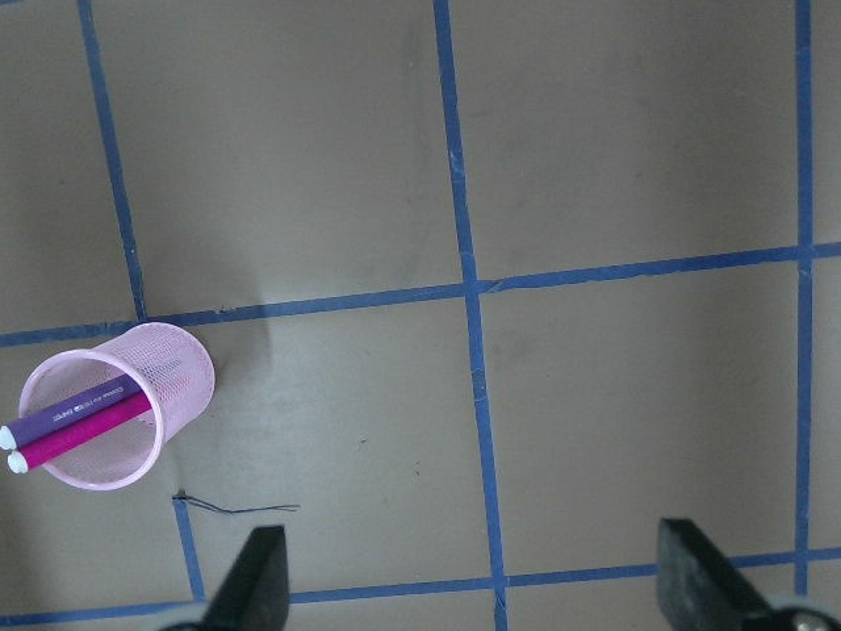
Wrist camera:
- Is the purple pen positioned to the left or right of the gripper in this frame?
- Left.
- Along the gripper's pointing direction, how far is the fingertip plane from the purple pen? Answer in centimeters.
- Approx. 19.4 cm.
